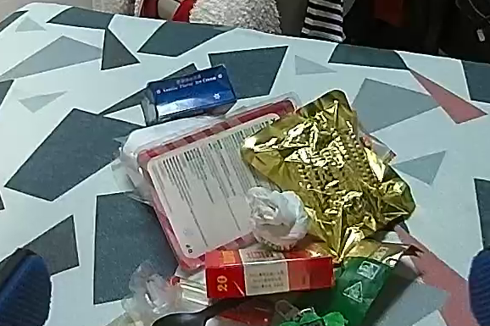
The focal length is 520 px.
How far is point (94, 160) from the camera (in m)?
0.519
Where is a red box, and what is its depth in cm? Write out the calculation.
Pixel: (253, 271)
Opposite edges: (205, 275), (332, 263)
Size in the image = √((332 − 205)² + (275 − 263)²) = 128 px
Real size ≈ 8.8 cm
Depth = focal length × real size ÷ size in the image = 520 × 8.8 ÷ 128 = 35.8 cm
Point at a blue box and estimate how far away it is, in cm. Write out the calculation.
Pixel: (197, 91)
Opposite edges: (142, 104), (231, 86)
Size in the image = √((231 − 142)² + (104 − 86)²) = 91 px
Real size ≈ 8.8 cm
Depth = focal length × real size ÷ size in the image = 520 × 8.8 ÷ 91 = 50.3 cm
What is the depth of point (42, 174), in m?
0.496
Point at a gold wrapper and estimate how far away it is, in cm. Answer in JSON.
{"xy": [314, 152], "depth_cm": 44.2}
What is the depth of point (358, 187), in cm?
42.9
